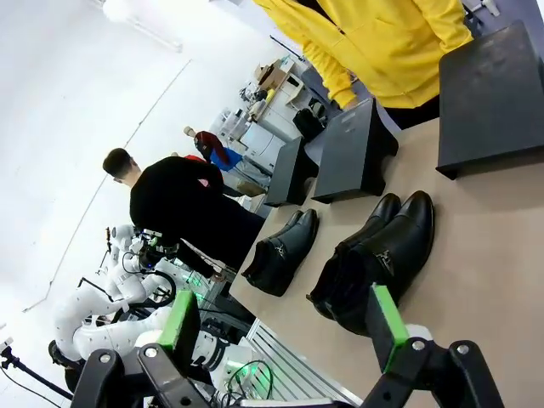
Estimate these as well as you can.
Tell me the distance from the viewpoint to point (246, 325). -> 84.2 inches
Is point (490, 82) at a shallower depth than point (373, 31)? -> yes
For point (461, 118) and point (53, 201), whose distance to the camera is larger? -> point (53, 201)
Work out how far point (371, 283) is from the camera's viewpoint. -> 17.4 inches
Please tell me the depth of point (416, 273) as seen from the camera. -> 18.0 inches
